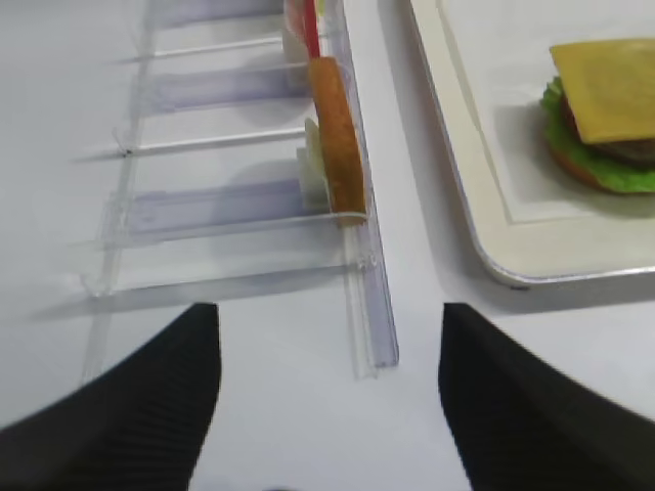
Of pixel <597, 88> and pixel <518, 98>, pixel <597, 88> is higher.
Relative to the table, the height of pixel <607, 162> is 2.2 cm.
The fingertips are 16.3 cm off the table.
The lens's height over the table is 28.0 cm.
